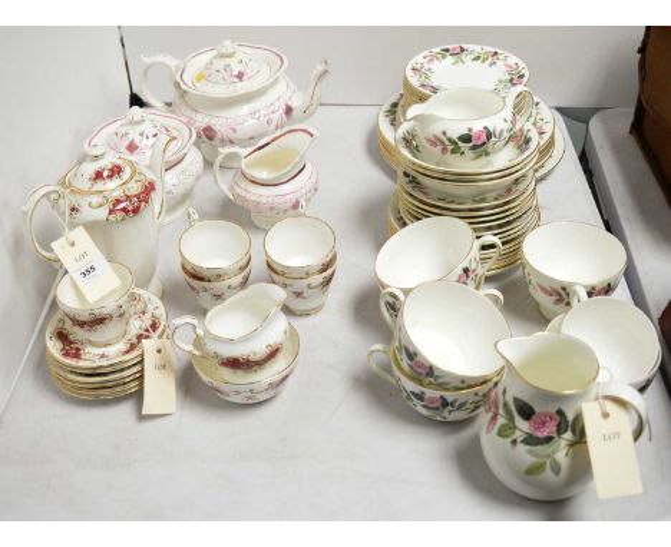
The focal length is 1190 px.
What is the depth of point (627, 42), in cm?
170.5
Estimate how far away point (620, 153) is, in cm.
163.5
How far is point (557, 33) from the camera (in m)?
1.698
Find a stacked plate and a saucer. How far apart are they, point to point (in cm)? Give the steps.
Stacked plate: pixel (105, 360), depth ~ 124.6 cm
Saucer: pixel (478, 166), depth ~ 134.0 cm
Offset in the image plane ~ 45.3 cm
Depth offset = 134.0 - 124.6 = 9.4 cm
Distance = sqrt(offset in the image plane**2 + depth offset**2) = sqrt(45.3**2 + 9.4**2) = 46.3 cm
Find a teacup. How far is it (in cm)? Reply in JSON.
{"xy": [432, 394], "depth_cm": 119.2}
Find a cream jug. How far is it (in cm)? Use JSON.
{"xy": [546, 415], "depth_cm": 109.0}
